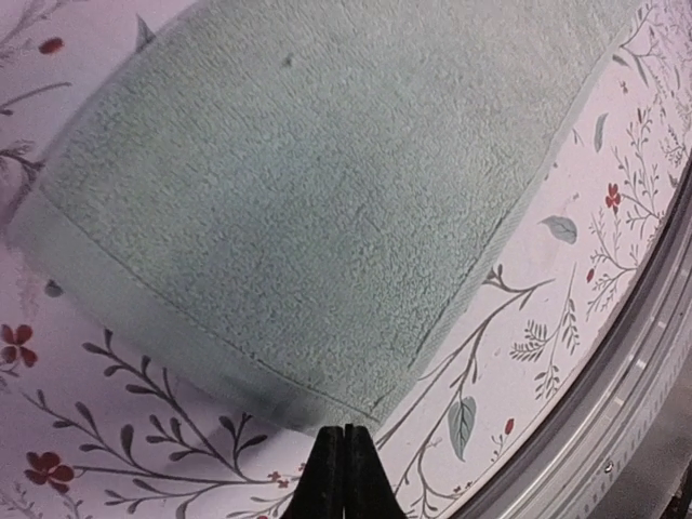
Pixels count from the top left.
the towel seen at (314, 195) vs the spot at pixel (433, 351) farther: spot at pixel (433, 351)
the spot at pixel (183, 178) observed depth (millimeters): 94
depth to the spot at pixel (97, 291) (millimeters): 87
